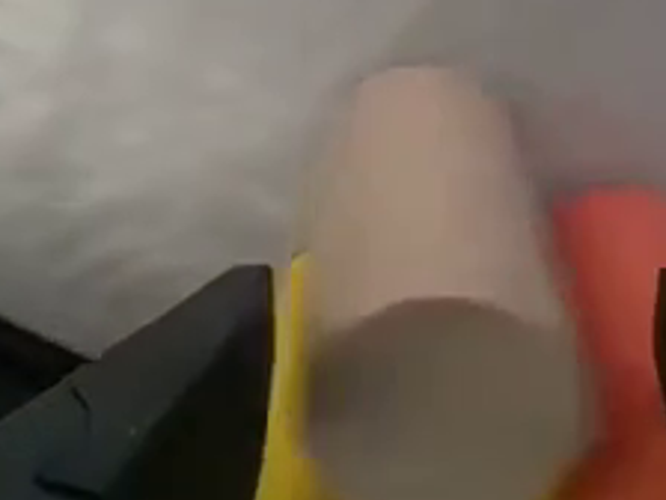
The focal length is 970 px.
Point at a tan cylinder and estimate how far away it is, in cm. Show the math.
Pixel: (447, 409)
Opposite edges: (310, 297), (560, 297)
Apparent span = 560 - 310 = 250 px
Physical span: about 2.6 cm
Distance from the camera = focal length * physical span / apparent span = 970 * 2.6 / 250 = 10.1 cm
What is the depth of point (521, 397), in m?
0.097
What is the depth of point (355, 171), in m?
0.123
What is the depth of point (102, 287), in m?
0.163
